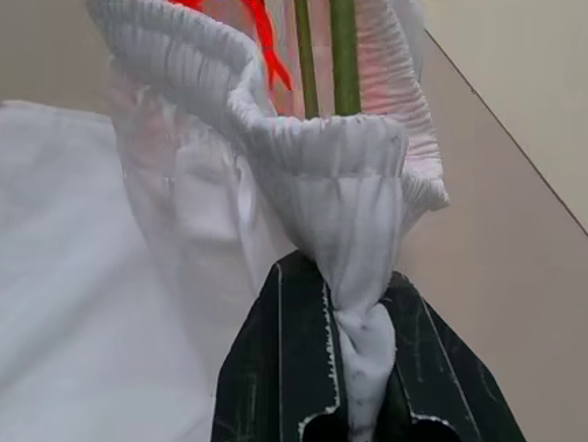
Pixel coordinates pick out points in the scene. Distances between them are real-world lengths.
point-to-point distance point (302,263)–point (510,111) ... 30.4 centimetres.
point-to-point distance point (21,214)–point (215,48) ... 18.9 centimetres.
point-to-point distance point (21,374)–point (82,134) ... 12.0 centimetres.
